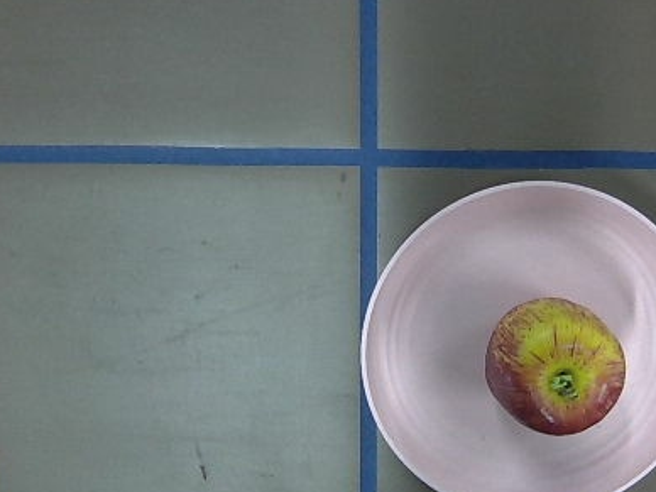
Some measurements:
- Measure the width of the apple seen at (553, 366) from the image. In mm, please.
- Around 73 mm, I'd say.
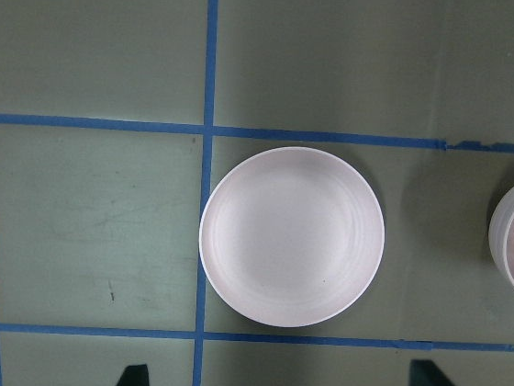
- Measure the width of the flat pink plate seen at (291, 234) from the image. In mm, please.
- Around 199 mm, I'd say.
